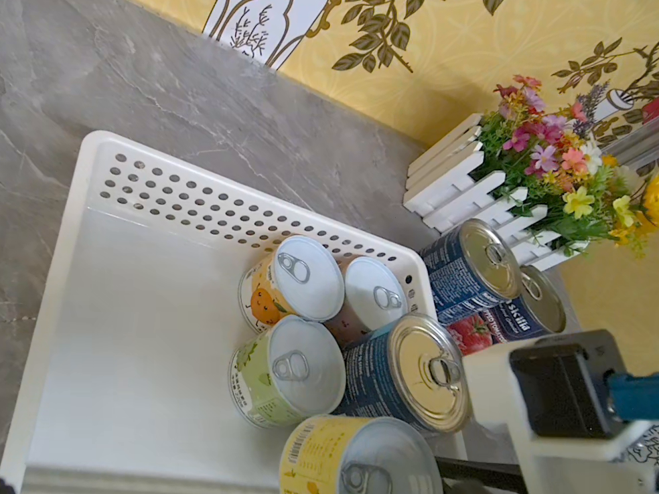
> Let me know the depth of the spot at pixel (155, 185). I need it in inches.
13.2 in
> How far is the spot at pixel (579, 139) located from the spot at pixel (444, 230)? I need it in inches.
7.1 in
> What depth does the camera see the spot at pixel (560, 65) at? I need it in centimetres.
74.7 cm
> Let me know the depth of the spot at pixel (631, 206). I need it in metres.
0.605 m
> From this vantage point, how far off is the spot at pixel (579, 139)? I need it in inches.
23.7 in
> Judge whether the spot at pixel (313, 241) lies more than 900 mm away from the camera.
no
